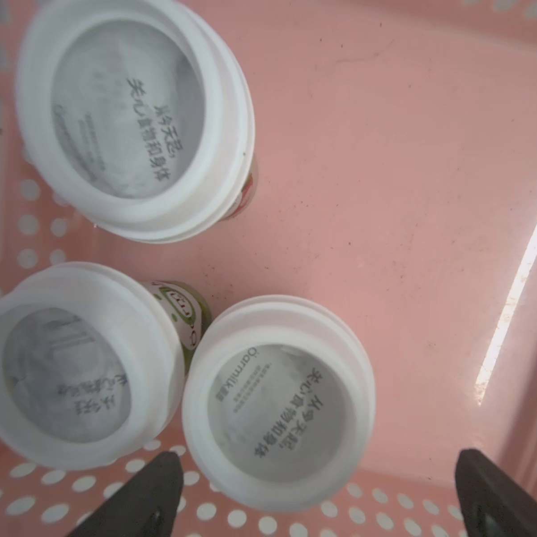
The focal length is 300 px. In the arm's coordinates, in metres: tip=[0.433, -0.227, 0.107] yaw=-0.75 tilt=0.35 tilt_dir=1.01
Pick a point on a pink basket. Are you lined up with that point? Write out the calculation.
Pink basket: pixel (437, 114)
Going straight down, the gripper lands at: (304, 429)
Gap right in the picture ≈ 0.067 m
Gap up in the picture ≈ 0.126 m
Picture right, in the arm's axes = (cos(yaw), sin(yaw)) = (cos(-0.75), sin(-0.75)) = (0.732, -0.682)
Picture up, in the arm's axes = (-sin(yaw), cos(yaw)) = (0.682, 0.732)
Move = gap right · picture right + gap up · picture up = 0.067 · (0.732, -0.682) + 0.126 · (0.682, 0.732) = (0.135, 0.047) m
Goal = tip + move = (0.433, -0.227) + (0.135, 0.047) = (0.568, -0.180) m
Distance to move = √(0.135² + 0.047²) = 0.143 m
Lined up (within 0.02 m)? 0.143 ≥ 0.02, so no
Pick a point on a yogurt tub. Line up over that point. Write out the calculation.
Yogurt tub: pixel (83, 345)
Going straight down, the gripper lands at: (304, 429)
Gap right in the picture ≈ -0.075 m
Gap up in the picture ≈ 0.030 m
Picture right, in the arm's axes = (cos(yaw), sin(yaw)) = (cos(-0.75), sin(-0.75)) = (0.732, -0.682)
Picture up, in the arm's axes = (-sin(yaw), cos(yaw)) = (0.682, 0.732)
Move = gap right · picture right + gap up · picture up = -0.075 · (0.732, -0.682) + 0.030 · (0.682, 0.732) = (-0.034, 0.073) m
Goal = tip + move = (0.433, -0.227) + (-0.034, 0.073) = (0.399, -0.154) m
Distance to move = √((-0.034)² + 0.073²) = 0.081 m
Lined up already (within 0.02 m)? 0.081 ≥ 0.02, so no
